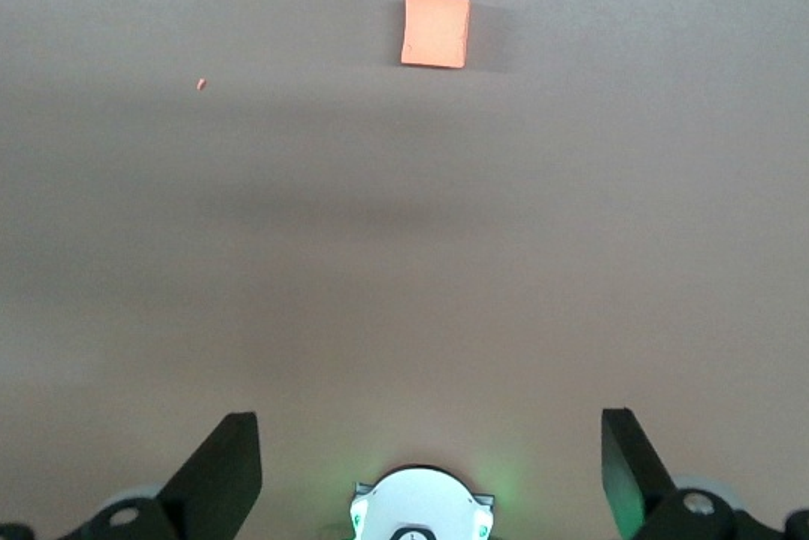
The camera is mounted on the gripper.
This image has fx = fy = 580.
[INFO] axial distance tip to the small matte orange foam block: 406 mm.
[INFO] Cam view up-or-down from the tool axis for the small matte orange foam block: Up.
